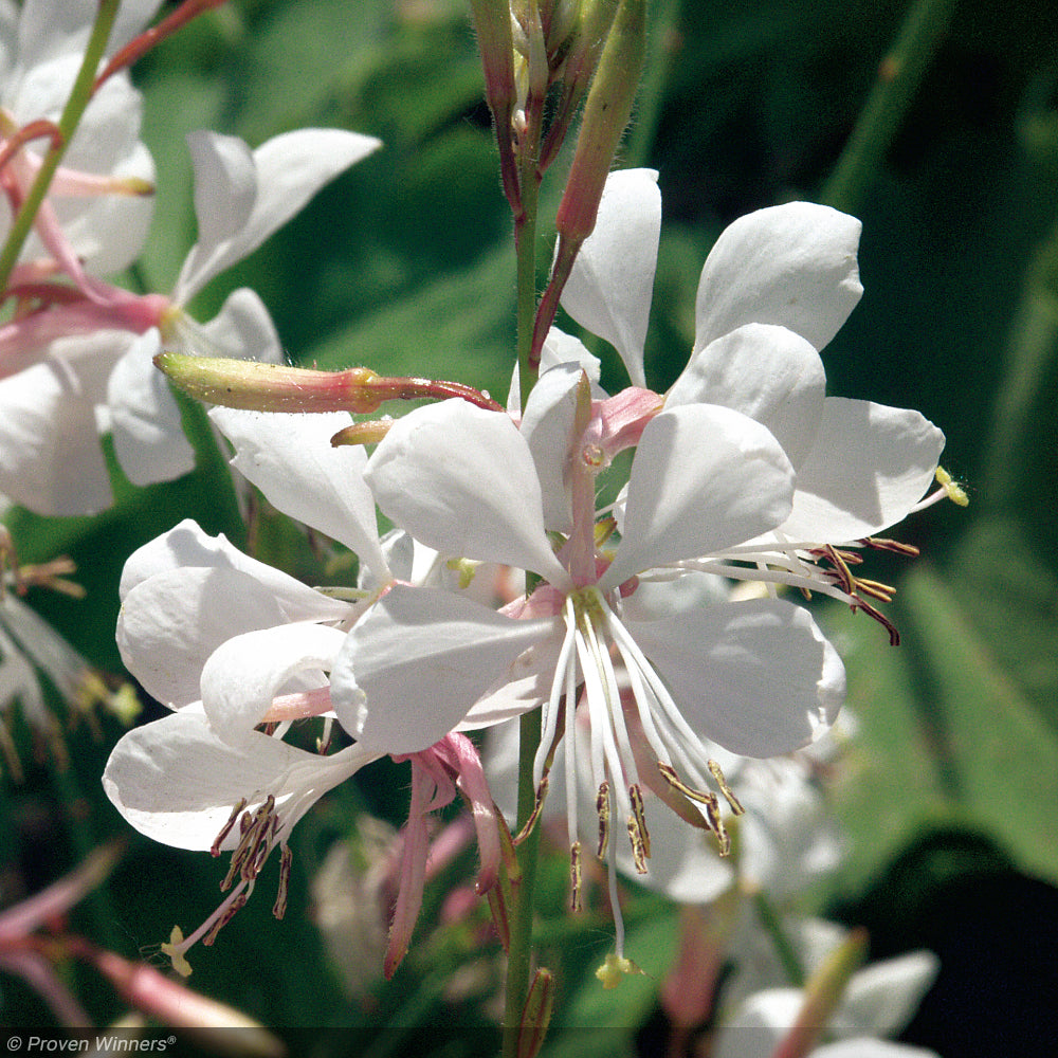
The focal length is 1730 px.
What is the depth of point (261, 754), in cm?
10.6
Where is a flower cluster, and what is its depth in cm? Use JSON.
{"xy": [581, 564], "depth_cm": 10.7}
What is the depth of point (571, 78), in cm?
10.6
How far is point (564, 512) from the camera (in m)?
0.107
